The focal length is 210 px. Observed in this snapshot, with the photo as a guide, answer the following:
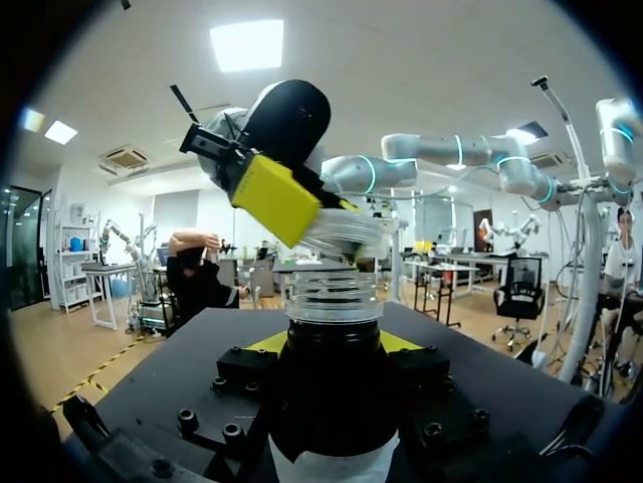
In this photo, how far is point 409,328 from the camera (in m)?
0.489

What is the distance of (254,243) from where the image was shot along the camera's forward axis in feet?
12.427

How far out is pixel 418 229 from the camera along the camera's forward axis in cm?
427.2

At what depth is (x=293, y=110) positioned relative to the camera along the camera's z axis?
161mm

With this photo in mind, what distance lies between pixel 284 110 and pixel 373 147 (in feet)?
9.594

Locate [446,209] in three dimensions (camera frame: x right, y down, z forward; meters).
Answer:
(2.705, -0.890, 4.296)

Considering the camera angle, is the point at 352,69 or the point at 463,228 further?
the point at 463,228

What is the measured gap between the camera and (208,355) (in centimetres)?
34.0

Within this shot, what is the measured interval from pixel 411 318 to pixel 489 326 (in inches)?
97.83

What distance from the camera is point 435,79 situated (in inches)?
49.09

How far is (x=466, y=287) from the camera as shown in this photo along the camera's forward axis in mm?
4024

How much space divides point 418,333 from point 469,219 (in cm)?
503.2

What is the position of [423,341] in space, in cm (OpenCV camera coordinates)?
(21.0, 20.5, 40.6)

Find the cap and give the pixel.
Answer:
(342,233)

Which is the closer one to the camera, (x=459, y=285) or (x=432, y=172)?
(x=432, y=172)

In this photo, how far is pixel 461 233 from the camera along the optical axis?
400.0 centimetres

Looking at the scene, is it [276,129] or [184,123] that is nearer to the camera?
[276,129]

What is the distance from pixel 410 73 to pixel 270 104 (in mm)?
1878
